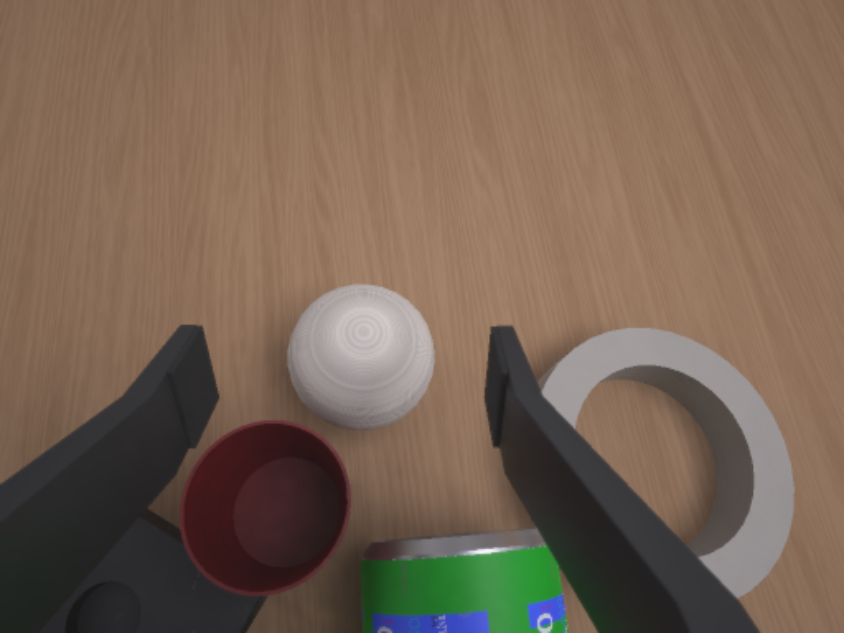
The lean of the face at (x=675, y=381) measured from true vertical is 0 degrees.
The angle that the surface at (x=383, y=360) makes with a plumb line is 66 degrees.
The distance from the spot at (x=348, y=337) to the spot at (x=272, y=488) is 7.3 cm.
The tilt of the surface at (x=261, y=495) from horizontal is 0 degrees.
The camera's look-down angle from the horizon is 67 degrees.
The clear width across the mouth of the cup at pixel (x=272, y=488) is 4.6 cm.
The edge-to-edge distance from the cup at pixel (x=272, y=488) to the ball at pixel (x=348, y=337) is 1.1 cm.
